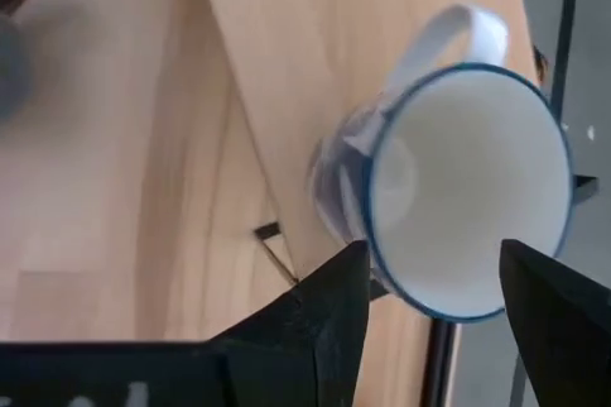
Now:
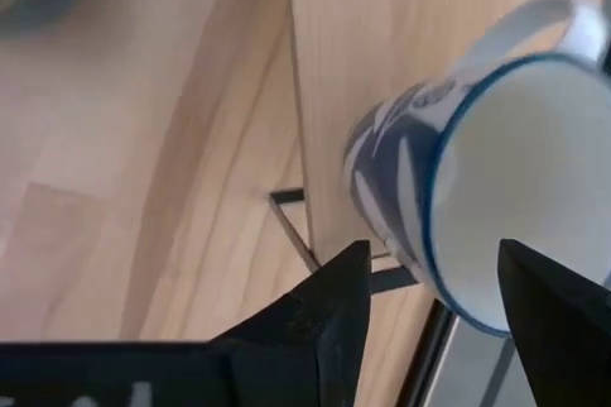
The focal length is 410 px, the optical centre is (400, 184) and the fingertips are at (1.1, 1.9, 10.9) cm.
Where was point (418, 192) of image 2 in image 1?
[363, 215]
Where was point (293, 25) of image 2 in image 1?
[234, 79]
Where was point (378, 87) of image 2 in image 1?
[327, 115]
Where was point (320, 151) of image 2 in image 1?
[285, 183]
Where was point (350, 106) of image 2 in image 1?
[304, 138]
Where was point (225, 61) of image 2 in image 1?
[183, 116]
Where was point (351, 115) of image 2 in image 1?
[308, 145]
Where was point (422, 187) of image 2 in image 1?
[363, 211]
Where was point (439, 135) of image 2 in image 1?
[369, 159]
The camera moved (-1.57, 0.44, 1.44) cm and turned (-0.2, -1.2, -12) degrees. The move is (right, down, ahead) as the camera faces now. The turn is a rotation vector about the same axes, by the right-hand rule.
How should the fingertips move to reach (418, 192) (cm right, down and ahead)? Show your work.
In image 1: (363, 215)
Lens distortion: small
Without the rotation = (363, 215) rotated by (0.2, 1.2, 12) degrees = (366, 206)
Shift in x = 366 - 418 = -52 px
Pixels from centre = 366 - 400 = -34 px
Depth = (focal length * move right - pixels from centre * move ahead) / shift = (410 * (-1.57) - (-34) * 1.44) / (-52) = (-643.7 - (-48.96)) / (-52) = -594.74 / (-52) = 11.4 cm
Right of the camera = (x - centre x) * depth / focal length = (418 - 400) * 11.4 / 410 = 0.5 cm
Down from the camera = (y - centre y) * depth / focal length = (192 - 184) * 11.4 / 410 = 0.2 cm
From the fingertips = (right, down, depth) - fingertips = (0.5, 0.2, 11.4) - (1.1, 1.9, 10.9) = (-0.6, -1.7, 0.5) cm
If I closed now, would that point be between the fingertips? maybe
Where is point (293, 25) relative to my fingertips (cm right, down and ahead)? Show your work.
In image 1: (234, 79)
Lens distortion: small
Without the rotation = (234, 79) rotated by (0.2, 1.2, 12) degrees = (269, 47)
Shift in x = 269 - 293 = -24 px
Pixels from centre = 269 - 400 = -131 px
Depth = (focal length * move right - pixels from centre * move ahead) / shift = (410 * (-1.57) - (-131) * 1.44) / (-24) = (-643.7 - (-188.64)) / (-24) = -455.06 / (-24) = 19.0 cm
Right of the camera = (x - centre x) * depth / focal length = (293 - 400) * 19.0 / 410 = -5.0 cm
Down from the camera = (y - centre y) * depth / focal length = (25 - 184) * 19.0 / 410 = -7.4 cm
From the fingertips = (right, down, depth) - fingertips = (-5.0, -7.4, 19.0) - (1.1, 1.9, 10.9) = (-6.1, -9.3, 8.1) cm
If I closed now, would that point be between the fingertips? no
